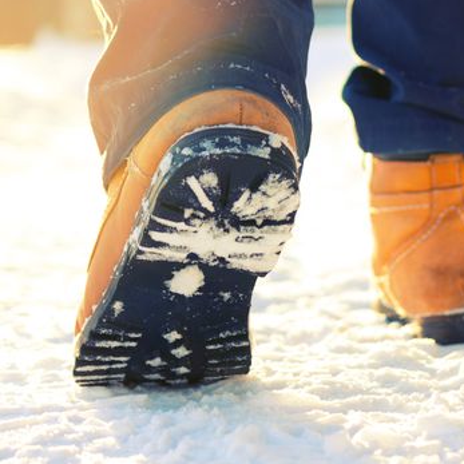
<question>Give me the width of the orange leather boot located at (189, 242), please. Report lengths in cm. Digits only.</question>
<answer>10.6</answer>
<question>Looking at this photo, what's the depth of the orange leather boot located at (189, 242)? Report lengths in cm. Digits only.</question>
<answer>86.9</answer>
